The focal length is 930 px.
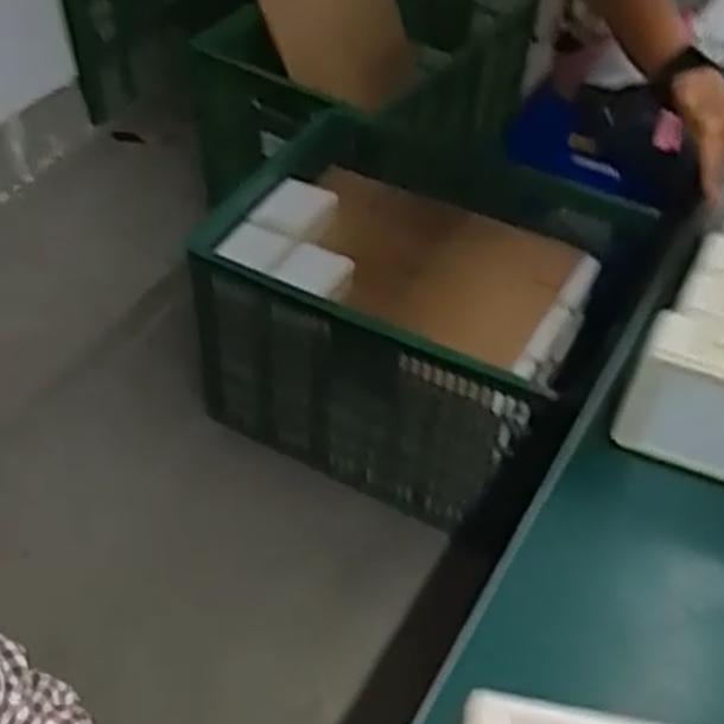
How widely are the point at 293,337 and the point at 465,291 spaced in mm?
308

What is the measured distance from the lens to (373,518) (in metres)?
1.714

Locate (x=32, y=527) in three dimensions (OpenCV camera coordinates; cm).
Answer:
(-70.8, 35.5, 191.4)

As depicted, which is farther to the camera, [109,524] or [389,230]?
[109,524]

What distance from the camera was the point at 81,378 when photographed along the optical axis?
1.876 metres

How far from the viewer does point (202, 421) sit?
5.910ft

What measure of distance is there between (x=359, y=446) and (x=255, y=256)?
1.304 ft

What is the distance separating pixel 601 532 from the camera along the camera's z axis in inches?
29.49

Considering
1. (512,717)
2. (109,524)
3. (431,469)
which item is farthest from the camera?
(109,524)

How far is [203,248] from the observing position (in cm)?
146.2

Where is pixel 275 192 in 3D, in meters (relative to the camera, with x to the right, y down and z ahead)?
(-0.158, -0.302, 1.683)

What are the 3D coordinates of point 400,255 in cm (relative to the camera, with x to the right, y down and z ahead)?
(6.2, -18.2, 164.0)

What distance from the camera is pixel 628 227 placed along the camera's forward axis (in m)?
1.710

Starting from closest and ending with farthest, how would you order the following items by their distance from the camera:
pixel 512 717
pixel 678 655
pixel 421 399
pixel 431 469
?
pixel 512 717, pixel 678 655, pixel 421 399, pixel 431 469

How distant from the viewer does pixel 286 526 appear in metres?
1.784

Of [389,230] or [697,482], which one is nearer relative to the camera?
[697,482]

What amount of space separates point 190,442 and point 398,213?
0.599 metres

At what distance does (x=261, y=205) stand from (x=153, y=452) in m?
0.571

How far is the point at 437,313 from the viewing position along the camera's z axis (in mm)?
1582

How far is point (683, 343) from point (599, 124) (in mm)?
1071

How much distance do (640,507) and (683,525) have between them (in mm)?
34

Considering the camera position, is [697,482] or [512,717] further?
[697,482]

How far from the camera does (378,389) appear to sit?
151.4cm
